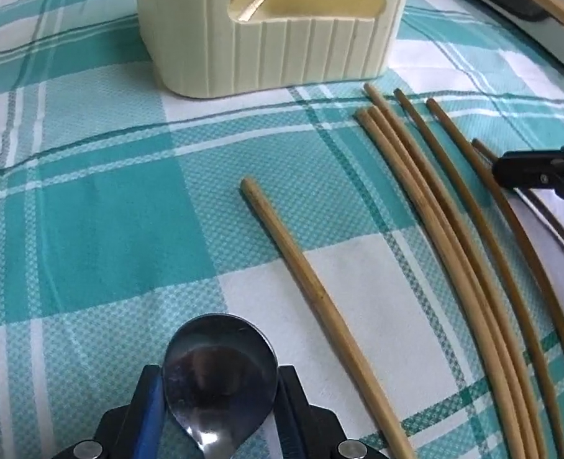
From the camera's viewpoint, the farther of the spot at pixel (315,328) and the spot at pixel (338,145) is the spot at pixel (338,145).
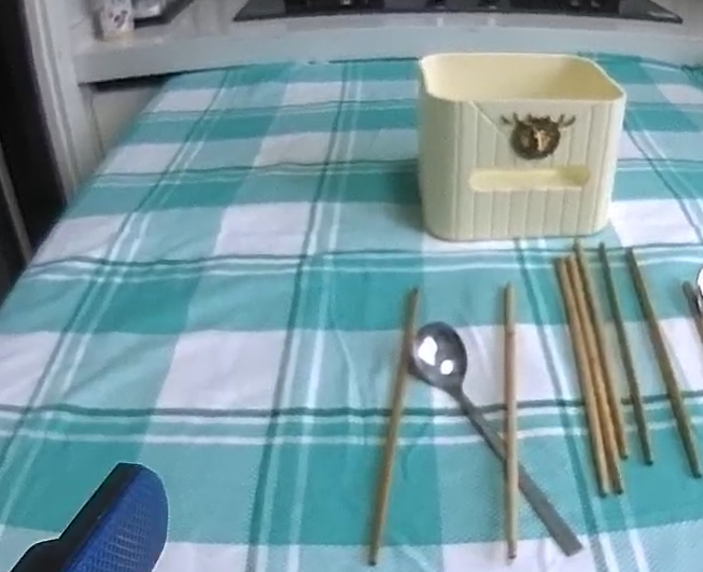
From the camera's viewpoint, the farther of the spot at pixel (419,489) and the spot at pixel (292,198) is the spot at pixel (292,198).
